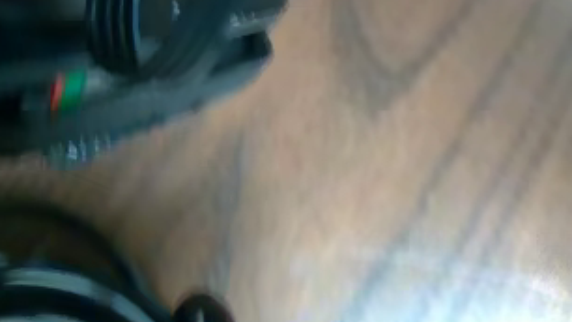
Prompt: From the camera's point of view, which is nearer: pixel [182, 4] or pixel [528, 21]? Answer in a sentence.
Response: Between pixel [528, 21] and pixel [182, 4], the nearer to the camera turns out to be pixel [182, 4].

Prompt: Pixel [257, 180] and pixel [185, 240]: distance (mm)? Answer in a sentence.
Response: distance from pixel [257, 180] to pixel [185, 240] is roughly 30 millimeters

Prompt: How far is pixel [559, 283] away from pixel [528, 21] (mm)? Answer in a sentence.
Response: The actual distance between pixel [559, 283] and pixel [528, 21] is close to 96 millimeters.

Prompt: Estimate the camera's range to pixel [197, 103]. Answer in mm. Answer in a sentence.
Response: In camera coordinates, pixel [197, 103] has a depth of 137 millimeters.

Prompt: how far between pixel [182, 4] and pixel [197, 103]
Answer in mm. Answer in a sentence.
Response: Between pixel [182, 4] and pixel [197, 103], the distance is 29 millimeters.

